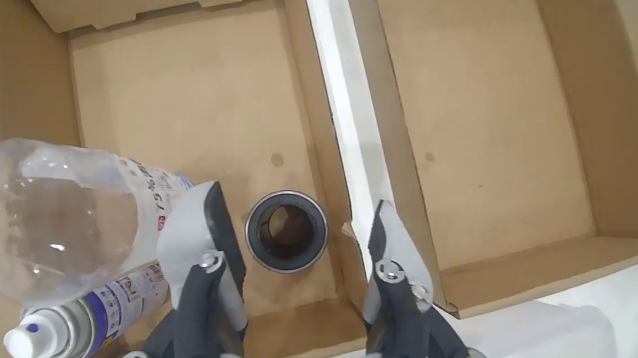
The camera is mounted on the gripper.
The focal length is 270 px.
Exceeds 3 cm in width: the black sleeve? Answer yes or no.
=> yes
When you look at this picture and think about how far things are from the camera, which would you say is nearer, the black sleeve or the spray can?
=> spray can
